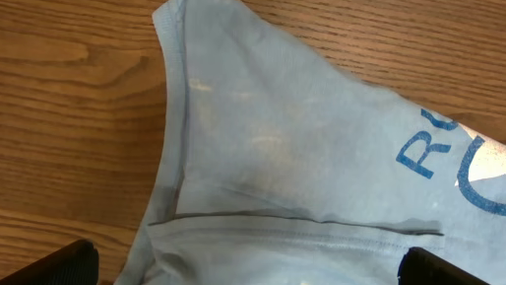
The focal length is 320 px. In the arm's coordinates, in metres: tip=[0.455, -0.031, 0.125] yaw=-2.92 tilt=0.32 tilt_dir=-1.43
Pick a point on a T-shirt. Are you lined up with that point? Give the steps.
T-shirt: pixel (321, 176)
Spot straight below the gripper: (245, 170)
Error right in the picture ≈ 0.051 m
Error up in the picture ≈ -0.002 m
Picture right, in the arm's axes = (cos(yaw), sin(yaw)) = (cos(-2.92), sin(-2.92)) = (-0.976, -0.220)
Picture up, in the arm's axes = (-sin(yaw), cos(yaw)) = (0.220, -0.976)
Move = error right × picture right + error up × picture up = 0.051 × (-0.976, -0.220) + (-0.002) × (0.220, -0.976) = (-0.050, -0.009) m
Goal = tip + move = (0.455, -0.031) + (-0.050, -0.009) = (0.405, -0.040) m
Distance to move = √((-0.050)² + (-0.009)²) = 0.051 m
Lined up (within 0.02 m)? 0.051 ≥ 0.02, so no
